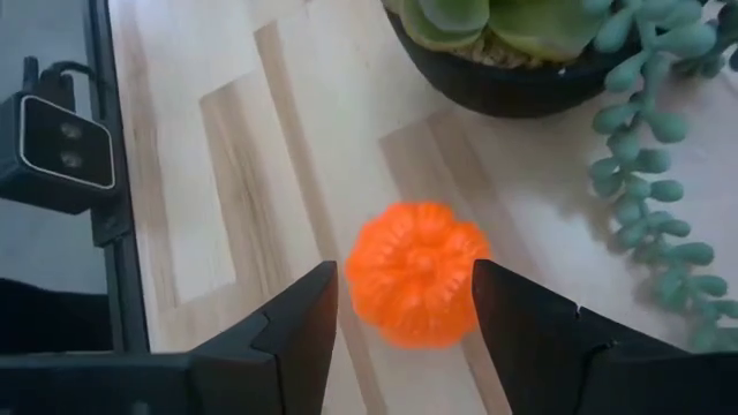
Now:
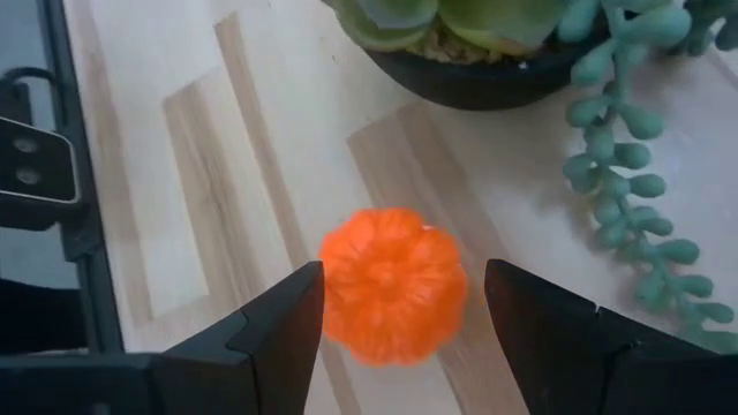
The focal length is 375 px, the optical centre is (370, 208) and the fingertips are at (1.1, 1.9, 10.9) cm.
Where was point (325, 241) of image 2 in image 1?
[363, 229]
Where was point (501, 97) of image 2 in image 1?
[534, 102]
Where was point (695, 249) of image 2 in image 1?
[710, 251]
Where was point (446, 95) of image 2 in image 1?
[484, 98]
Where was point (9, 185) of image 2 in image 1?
[54, 166]
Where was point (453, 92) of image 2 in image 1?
[491, 96]
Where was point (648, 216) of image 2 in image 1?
[667, 219]
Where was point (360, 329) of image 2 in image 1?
[397, 310]
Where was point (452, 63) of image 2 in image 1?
[496, 67]
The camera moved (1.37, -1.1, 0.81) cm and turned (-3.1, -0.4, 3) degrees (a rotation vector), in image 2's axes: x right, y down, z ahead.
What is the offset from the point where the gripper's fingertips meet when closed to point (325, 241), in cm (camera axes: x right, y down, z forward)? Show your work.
In image 1: (363, 229)
Lens distortion: small
Corrected for the turn = (363, 229) rotated by (3.1, 0.4, -3) degrees = (366, 209)
Disparity in x = 366 - 325 = 41 px
Pixels from centre = 366 - 370 = -4 px
Depth = (focal length * move right - pixels from centre * move ahead) / disparity = (375 * 1.37 - (-4) * 0.81) / 41 = (513.75 - (-3.24)) / 41 = 516.99 / 41 = 12.6 cm
Right of the camera = (x - centre x) * depth / focal length = (325 - 370) * 12.6 / 375 = -1.5 cm
Down from the camera = (y - centre y) * depth / focal length = (241 - 208) * 12.6 / 375 = 1.1 cm
From the fingertips = (right, down, depth) - fingertips = (-1.5, 1.1, 12.6) - (1.1, 1.9, 10.9) = (-2.6, -0.8, 1.7) cm
Would closing now pinch that exact spot? no
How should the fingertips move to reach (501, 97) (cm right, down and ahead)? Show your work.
In image 1: (534, 102)
Lens distortion: small
Corrected for the turn = (534, 102) rotated by (3.1, 0.4, -3) degrees = (534, 71)
Disparity in x = 534 - 501 = 33 px
Pixels from centre = 534 - 370 = 164 px
Depth = (focal length * move right - pixels from centre * move ahead) / disparity = (375 * 1.37 - 164 * 0.81) / 33 = (513.75 - 132.84) / 33 = 380.91 / 33 = 11.5 cm
Right of the camera = (x - centre x) * depth / focal length = (501 - 370) * 11.5 / 375 = 4.0 cm
Down from the camera = (y - centre y) * depth / focal length = (97 - 208) * 11.5 / 375 = -3.4 cm
From the fingertips = (right, down, depth) - fingertips = (4.0, -3.4, 11.5) - (1.1, 1.9, 10.9) = (2.9, -5.3, 0.6) cm
Would closing now pinch that exact spot? no
